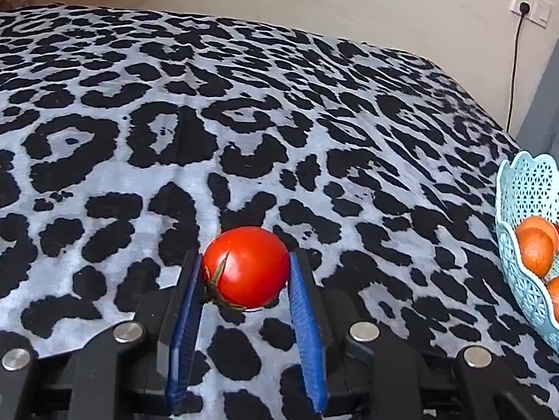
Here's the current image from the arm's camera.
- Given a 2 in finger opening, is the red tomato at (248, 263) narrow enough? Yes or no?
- yes
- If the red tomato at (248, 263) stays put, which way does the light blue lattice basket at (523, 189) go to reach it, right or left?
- left
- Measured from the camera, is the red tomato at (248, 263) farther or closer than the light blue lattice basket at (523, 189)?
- closer
